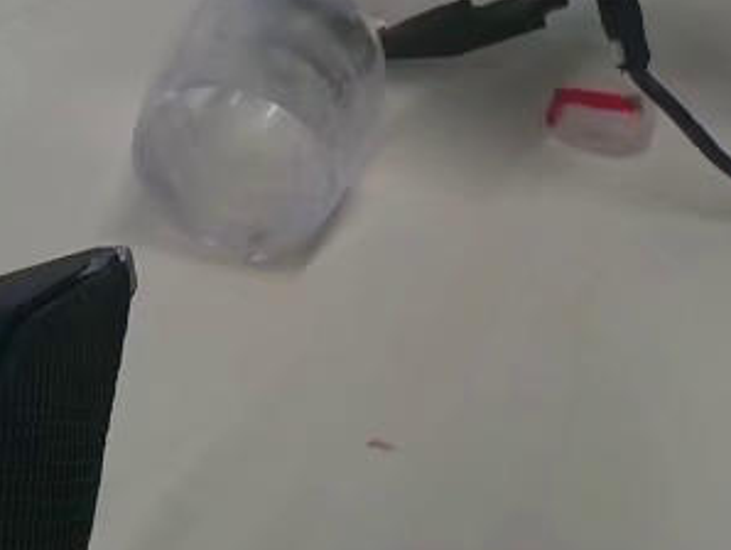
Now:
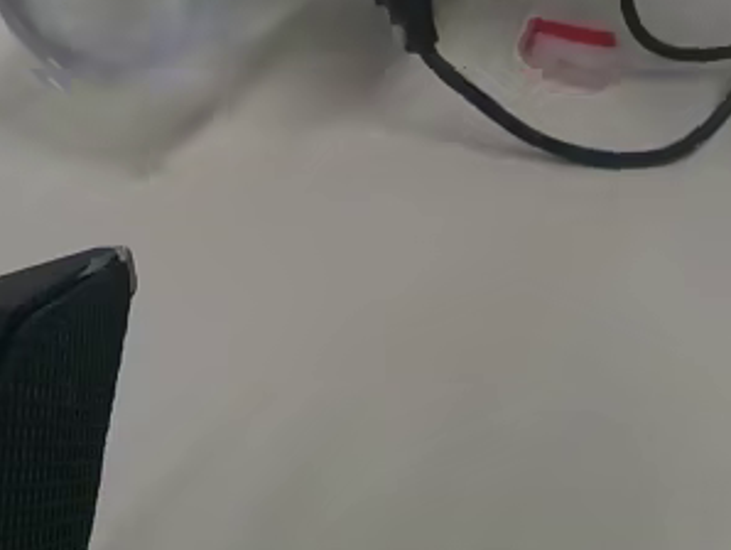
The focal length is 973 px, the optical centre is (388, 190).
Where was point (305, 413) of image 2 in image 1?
[370, 542]
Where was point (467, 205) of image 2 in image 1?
[511, 293]
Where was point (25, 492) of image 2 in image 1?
on the gripper
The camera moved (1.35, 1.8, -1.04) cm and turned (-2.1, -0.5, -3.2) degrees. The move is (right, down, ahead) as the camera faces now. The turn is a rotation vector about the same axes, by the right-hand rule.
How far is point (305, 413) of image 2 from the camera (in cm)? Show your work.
In image 1: (370, 542)
Lens distortion: small
Without the rotation = (370, 542) rotated by (2.1, 0.5, 3.2) degrees = (360, 501)
Parallax in y = 501 - 413 = 88 px
Pixels from centre = 501 - 190 = 311 px
Depth = (focal length * move down - pixels from centre * move ahead) / parallax = (973 * 1.8 - 311 * (-1.04)) / 88 = (1751.4 - (-323.44)) / 88 = 2074.84 / 88 = 23.6 cm
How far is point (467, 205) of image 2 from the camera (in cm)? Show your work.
In image 1: (511, 293)
Lens distortion: small
Without the rotation = (511, 293) rotated by (2.1, 0.5, 3.2) degrees = (514, 264)
Parallax in y = 264 - 205 = 59 px
Pixels from centre = 264 - 190 = 74 px
Depth = (focal length * move down - pixels from centre * move ahead) / parallax = (973 * 1.8 - 74 * (-1.04)) / 59 = (1751.4 - (-76.96)) / 59 = 1828.36 / 59 = 31.0 cm
